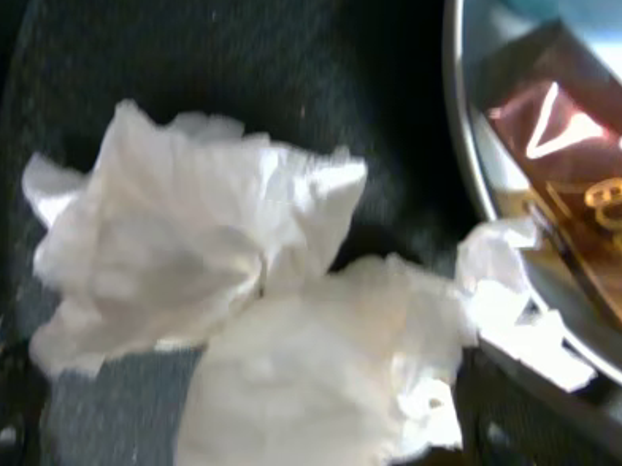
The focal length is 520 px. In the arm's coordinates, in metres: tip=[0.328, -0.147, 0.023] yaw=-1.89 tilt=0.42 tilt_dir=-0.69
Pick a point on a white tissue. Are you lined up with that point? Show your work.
White tissue: at (202, 219)
Where the gripper would land: (249, 363)
Gap right in the image ≈ -0.009 m
Gap up in the image ≈ 0.027 m
Image right, in the arm's axes = (cos(yaw), sin(yaw)) = (cos(-1.89), sin(-1.89)) = (-0.314, -0.949)
Image up, in the arm's axes = (-sin(yaw), cos(yaw)) = (0.949, -0.314)
Move = gap right × image right + gap up × image up = -0.009 × (-0.314, -0.949) + 0.027 × (0.949, -0.314) = (0.028, 0.000) m
Goal = tip + move = (0.328, -0.147) + (0.028, 0.000) = (0.356, -0.147) m
Length of the move = √(0.028² + 0.000²) = 0.028 m
Lined up (within 0.02 m)? 0.028 ≥ 0.02, so no
